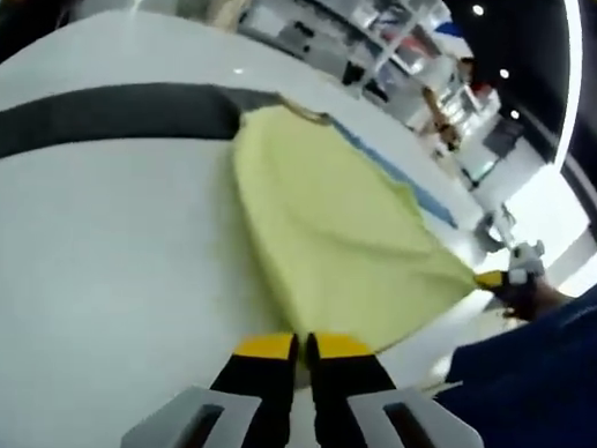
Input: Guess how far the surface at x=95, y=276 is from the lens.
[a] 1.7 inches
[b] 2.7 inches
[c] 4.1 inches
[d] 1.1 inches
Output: c
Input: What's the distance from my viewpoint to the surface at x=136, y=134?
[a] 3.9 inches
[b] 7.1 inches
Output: b
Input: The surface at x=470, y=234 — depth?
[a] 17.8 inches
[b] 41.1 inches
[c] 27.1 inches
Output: c
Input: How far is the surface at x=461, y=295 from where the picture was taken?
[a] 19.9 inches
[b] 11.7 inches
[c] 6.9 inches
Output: b
